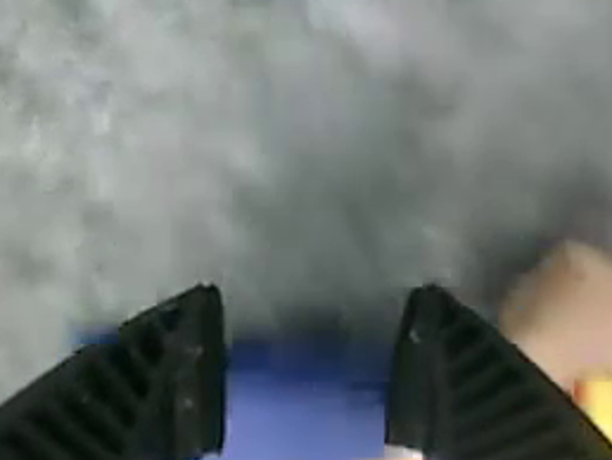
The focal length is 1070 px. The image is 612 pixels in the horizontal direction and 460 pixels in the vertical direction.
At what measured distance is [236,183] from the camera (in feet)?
0.441

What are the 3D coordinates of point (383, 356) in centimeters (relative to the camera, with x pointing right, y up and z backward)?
(1.0, -1.7, -14.4)

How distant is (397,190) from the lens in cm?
13.5

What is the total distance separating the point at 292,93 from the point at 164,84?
16mm

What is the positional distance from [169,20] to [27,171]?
0.090ft

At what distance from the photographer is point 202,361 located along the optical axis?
0.116 metres

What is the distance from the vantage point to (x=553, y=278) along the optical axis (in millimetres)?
134

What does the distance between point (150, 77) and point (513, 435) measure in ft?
0.192

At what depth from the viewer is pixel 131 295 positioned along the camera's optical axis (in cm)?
14.2

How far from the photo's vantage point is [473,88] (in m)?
0.129

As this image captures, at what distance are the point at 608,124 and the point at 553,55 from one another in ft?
0.036

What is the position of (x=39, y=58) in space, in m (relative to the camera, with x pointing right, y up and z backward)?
(-0.032, 0.021, -0.126)

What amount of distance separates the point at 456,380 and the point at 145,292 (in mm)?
48

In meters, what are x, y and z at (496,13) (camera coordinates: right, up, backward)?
(0.022, 0.025, -0.124)

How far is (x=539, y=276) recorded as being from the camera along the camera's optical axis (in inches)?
5.37

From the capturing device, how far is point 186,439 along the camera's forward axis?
0.116 metres

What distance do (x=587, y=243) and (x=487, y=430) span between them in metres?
0.040

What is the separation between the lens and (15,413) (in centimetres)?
10.3
